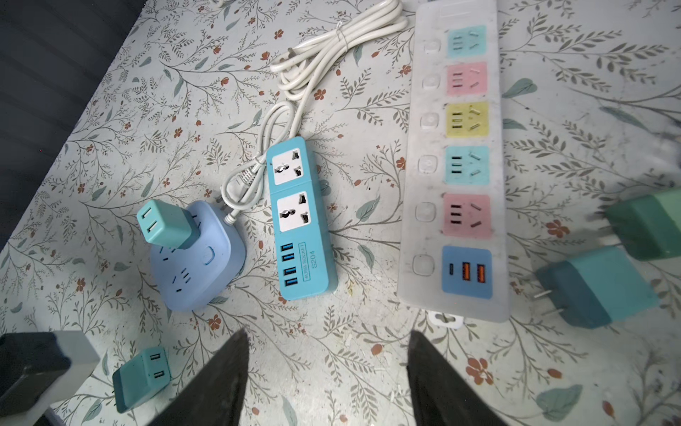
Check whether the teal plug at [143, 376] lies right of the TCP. no
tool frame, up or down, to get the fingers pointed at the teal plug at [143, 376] down
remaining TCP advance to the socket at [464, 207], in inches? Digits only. 4.4
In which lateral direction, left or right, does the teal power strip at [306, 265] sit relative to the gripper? left
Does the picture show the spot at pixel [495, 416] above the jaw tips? no
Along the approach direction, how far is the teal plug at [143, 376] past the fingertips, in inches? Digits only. 3.4
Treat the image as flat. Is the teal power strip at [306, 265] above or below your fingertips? above
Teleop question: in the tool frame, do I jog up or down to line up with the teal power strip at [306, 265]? down
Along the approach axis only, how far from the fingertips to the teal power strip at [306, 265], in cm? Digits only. 11.5
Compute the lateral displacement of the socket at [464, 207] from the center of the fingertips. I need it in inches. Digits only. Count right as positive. +4.5
